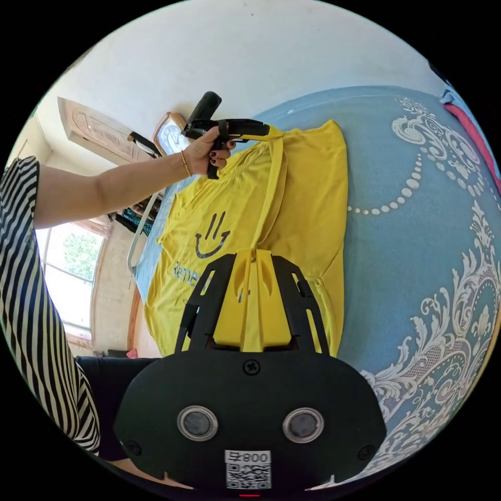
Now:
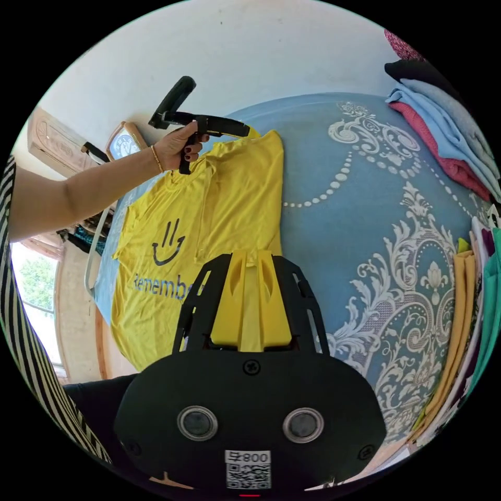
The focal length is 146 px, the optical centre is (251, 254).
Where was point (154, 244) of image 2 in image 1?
[198, 235]
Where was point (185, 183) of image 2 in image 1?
[233, 175]
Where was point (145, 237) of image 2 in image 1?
[190, 227]
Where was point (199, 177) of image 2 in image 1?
[248, 168]
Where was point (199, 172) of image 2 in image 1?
[248, 163]
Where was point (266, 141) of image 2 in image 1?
[325, 133]
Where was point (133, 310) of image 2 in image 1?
[169, 296]
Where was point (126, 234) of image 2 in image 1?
[172, 220]
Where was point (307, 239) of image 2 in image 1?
[373, 257]
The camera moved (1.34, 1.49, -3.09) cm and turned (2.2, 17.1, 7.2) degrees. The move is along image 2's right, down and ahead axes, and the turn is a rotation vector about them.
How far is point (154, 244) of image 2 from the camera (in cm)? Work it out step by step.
Same point in image 1: (198, 235)
Lens distortion: too large to triangulate
Estimated depth ≈ 34.2 cm
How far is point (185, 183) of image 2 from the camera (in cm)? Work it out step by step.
Same point in image 1: (233, 175)
Lens distortion: too large to triangulate
Estimated depth ≈ 36.2 cm
